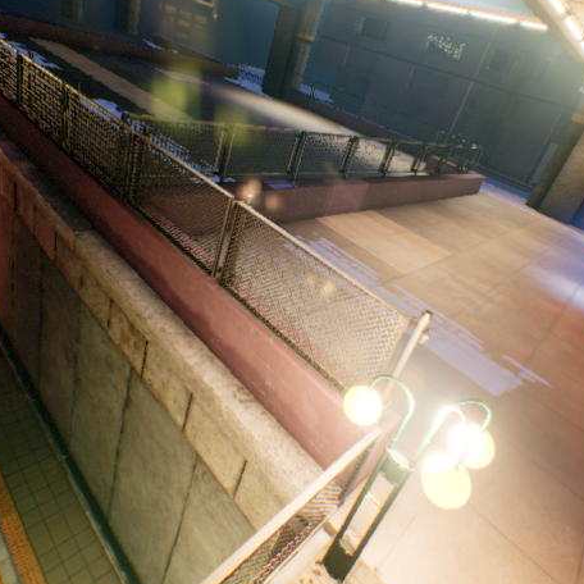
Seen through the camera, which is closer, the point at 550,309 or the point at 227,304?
the point at 227,304

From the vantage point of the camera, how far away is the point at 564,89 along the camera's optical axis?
90.4ft

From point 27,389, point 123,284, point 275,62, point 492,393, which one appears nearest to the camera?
point 123,284

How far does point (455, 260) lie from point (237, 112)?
15383 mm

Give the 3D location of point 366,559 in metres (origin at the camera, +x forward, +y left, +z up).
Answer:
(4.14, -0.70, -2.46)

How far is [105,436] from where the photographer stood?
337 inches

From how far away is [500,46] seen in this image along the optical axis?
29.9 meters

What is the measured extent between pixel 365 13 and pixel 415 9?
16.7ft

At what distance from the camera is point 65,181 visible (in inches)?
312

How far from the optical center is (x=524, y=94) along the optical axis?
3035 cm

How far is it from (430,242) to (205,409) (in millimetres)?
9142

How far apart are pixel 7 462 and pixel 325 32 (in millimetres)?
42872

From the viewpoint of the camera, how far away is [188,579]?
7268 mm

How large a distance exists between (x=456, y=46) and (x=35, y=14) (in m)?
36.7

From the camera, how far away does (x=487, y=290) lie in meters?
10.4

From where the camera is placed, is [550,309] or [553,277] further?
[553,277]

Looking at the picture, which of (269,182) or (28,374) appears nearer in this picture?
(269,182)

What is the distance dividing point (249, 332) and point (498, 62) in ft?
120

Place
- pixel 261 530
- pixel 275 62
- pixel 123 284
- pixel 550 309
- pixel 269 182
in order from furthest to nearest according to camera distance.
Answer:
pixel 275 62 → pixel 550 309 → pixel 269 182 → pixel 123 284 → pixel 261 530

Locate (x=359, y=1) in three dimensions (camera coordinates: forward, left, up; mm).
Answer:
(35678, -6356, 27386)

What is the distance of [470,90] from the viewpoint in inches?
1246

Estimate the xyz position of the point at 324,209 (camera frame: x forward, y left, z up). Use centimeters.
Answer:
(1129, -92, 237)

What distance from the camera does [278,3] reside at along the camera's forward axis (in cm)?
2629
